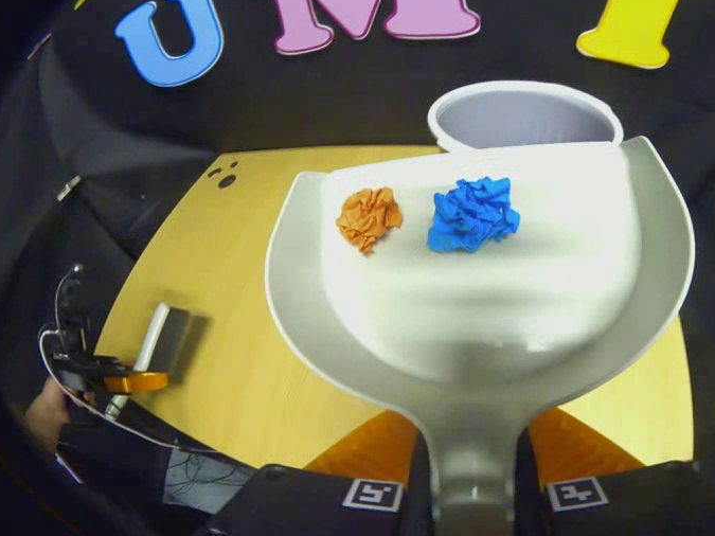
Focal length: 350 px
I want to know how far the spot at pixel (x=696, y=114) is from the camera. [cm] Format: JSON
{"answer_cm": 24.8}

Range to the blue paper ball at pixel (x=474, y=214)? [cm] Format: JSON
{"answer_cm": 15.7}

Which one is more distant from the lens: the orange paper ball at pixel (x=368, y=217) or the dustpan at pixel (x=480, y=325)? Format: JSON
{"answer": "orange paper ball"}

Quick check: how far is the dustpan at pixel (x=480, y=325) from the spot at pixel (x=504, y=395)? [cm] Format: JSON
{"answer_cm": 3.9}

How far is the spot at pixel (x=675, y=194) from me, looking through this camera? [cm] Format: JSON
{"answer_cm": 9.1}

